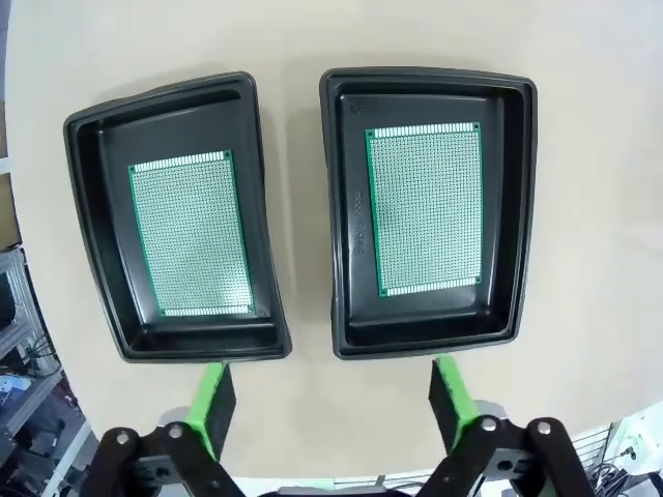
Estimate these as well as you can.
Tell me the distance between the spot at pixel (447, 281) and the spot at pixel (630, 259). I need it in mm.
~194 millimetres
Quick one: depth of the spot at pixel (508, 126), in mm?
~226 millimetres
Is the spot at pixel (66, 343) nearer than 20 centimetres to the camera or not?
No
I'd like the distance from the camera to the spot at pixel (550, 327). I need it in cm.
~29.0 centimetres
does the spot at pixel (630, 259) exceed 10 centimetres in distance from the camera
Yes
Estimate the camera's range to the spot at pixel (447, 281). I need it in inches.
~10.7 inches
